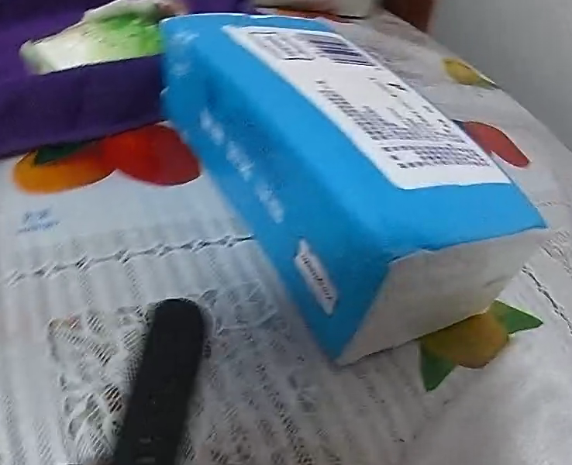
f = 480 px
As for pixel (88, 80) and pixel (44, 14), the farther away is pixel (44, 14).
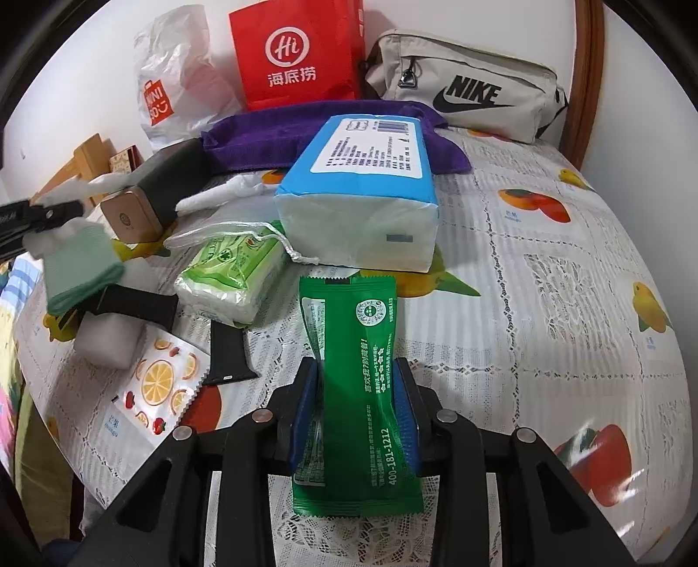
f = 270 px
As for pixel (357, 206) and pixel (405, 67), the farther away is pixel (405, 67).
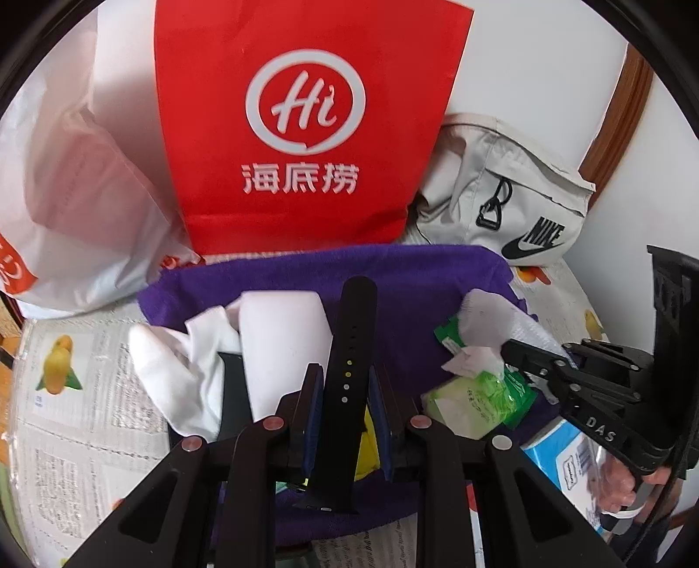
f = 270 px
As for pixel (258, 424) and pixel (430, 404), the farther away is pixel (430, 404).
